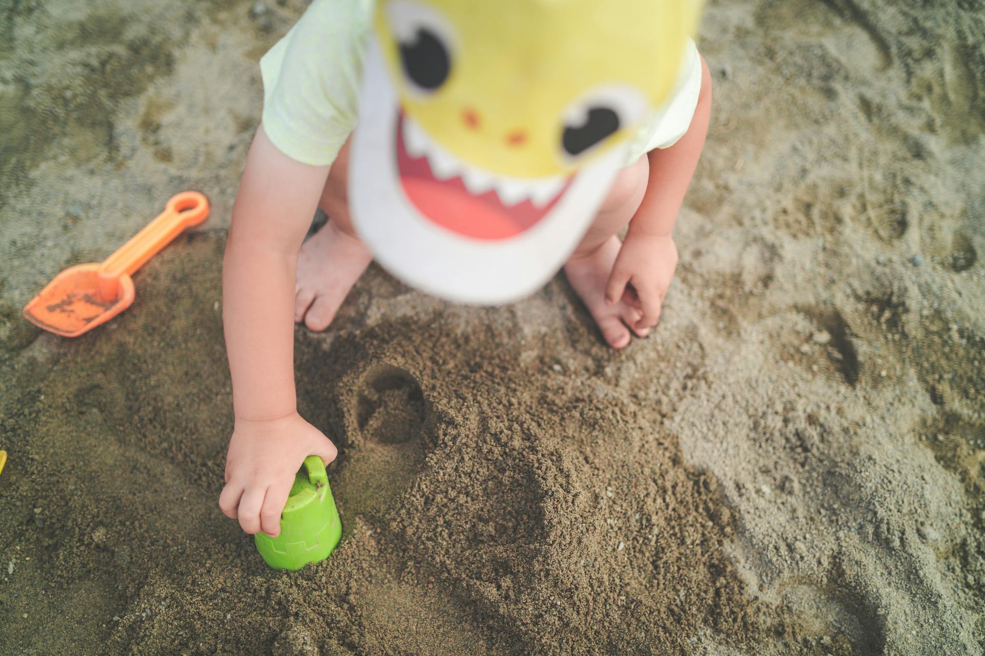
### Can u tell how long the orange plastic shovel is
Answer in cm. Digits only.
18.5

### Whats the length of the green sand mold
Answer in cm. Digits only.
7.6

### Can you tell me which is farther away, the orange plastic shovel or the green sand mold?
orange plastic shovel

